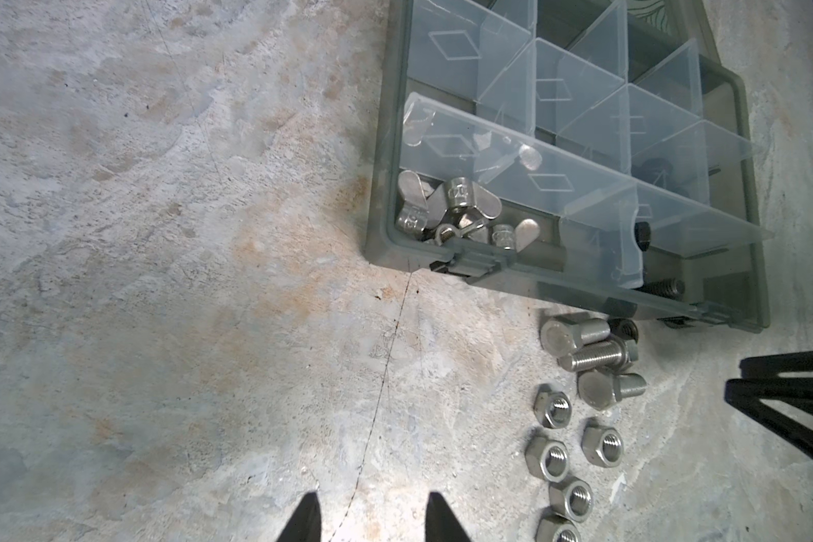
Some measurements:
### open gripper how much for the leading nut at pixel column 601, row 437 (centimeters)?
Approx. 2.8 cm

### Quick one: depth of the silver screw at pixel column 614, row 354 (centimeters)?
Approx. 23.8 cm

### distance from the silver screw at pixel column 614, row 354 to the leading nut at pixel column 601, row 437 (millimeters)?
Approx. 53 mm

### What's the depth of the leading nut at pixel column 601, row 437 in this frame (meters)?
Approx. 0.232 m

